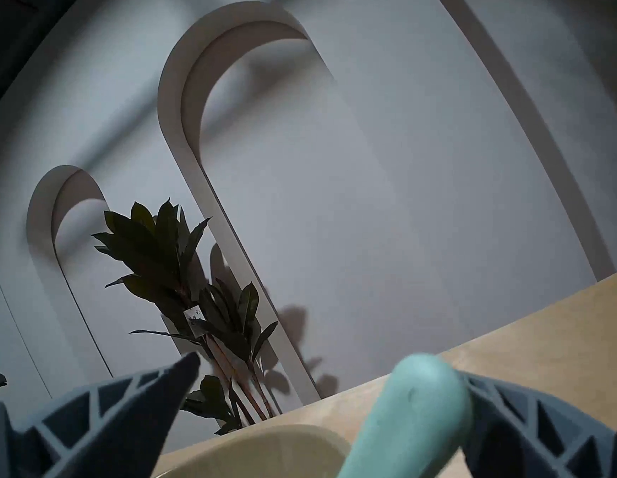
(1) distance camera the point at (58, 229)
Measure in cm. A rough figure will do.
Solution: 216 centimetres
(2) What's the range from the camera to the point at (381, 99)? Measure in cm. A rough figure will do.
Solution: 134 centimetres
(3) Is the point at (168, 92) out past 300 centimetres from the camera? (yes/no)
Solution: no
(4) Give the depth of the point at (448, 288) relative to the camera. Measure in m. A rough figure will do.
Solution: 1.31 metres
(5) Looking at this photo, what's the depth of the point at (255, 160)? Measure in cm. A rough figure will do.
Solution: 171 centimetres
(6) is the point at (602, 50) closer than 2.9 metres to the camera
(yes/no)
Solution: yes
